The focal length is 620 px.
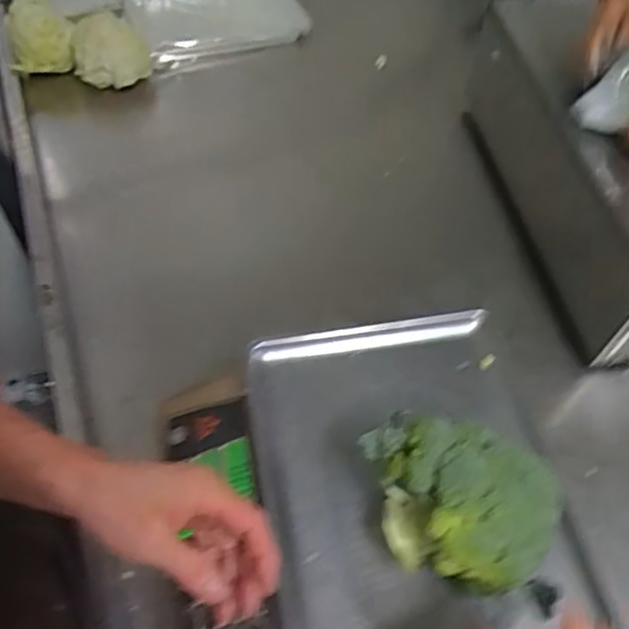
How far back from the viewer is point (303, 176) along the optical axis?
4.099ft

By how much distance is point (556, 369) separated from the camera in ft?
2.433

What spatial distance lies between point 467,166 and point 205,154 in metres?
0.510

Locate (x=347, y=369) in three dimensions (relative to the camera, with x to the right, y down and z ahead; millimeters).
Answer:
(31, 52, 586)

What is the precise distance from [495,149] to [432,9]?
46.8 centimetres

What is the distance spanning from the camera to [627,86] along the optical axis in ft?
2.166

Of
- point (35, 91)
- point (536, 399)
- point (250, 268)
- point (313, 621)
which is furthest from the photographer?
point (250, 268)

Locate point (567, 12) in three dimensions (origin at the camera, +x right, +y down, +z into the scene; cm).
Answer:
(34.6, -41.1, 84.9)

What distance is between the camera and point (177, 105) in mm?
1175

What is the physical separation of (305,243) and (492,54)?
0.501 meters

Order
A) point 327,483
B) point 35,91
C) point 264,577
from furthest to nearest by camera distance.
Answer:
point 35,91, point 327,483, point 264,577

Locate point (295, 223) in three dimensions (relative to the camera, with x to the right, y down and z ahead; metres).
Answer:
(-0.040, -0.189, 1.287)

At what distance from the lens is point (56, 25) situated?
1.078m

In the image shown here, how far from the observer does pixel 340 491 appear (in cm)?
51.1

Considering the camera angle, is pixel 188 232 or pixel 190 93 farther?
pixel 188 232

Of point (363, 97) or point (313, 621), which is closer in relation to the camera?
point (313, 621)

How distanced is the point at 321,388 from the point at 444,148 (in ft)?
2.330

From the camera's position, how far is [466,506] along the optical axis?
41.0 centimetres

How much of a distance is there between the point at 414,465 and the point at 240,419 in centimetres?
20.4

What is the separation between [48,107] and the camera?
1.149 m

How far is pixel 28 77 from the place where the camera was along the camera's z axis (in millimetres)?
1111

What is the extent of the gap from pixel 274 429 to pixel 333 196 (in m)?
0.791

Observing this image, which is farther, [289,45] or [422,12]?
[422,12]
